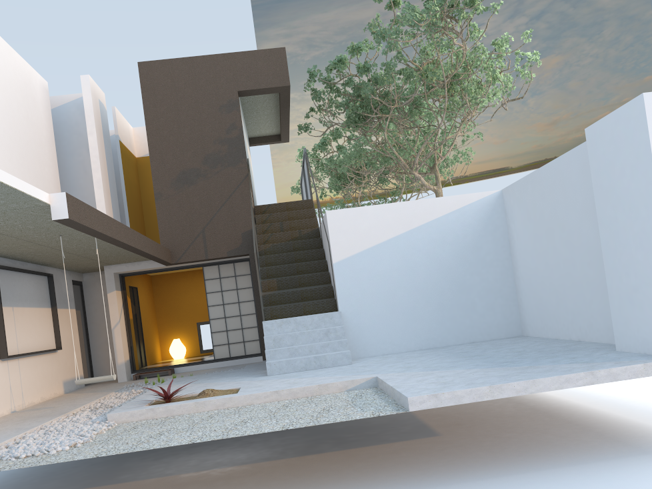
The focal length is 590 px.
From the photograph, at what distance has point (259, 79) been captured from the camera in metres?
11.3

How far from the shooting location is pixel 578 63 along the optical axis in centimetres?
2072

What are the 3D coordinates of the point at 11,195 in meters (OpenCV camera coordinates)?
(-2.72, -0.42, 5.13)

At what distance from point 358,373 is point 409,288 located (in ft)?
7.86

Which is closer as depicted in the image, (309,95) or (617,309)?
(617,309)

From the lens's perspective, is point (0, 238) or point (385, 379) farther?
point (0, 238)

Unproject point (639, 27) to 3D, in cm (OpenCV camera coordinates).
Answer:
(1002, -690, 1957)

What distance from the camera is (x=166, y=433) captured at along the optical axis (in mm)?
5085

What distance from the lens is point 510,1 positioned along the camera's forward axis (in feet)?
72.2

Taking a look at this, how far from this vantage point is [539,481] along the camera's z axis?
4449 millimetres

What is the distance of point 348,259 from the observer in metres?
8.82

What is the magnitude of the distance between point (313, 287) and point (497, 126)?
1498 centimetres

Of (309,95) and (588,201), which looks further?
(309,95)

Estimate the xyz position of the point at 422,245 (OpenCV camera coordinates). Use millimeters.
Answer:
(1454, 14, 8921)

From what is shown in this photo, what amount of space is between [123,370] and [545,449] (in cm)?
797

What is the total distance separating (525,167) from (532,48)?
13.6 ft

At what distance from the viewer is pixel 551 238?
7639 millimetres

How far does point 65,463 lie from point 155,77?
6956mm

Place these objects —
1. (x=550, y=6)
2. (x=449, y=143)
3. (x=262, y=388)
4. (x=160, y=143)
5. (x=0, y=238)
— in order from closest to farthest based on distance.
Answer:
(x=262, y=388)
(x=0, y=238)
(x=160, y=143)
(x=449, y=143)
(x=550, y=6)

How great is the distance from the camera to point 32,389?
864 cm

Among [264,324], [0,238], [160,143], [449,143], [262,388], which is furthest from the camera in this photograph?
[449,143]

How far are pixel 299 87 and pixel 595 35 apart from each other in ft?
35.0

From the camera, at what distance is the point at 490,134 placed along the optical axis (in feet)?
72.4
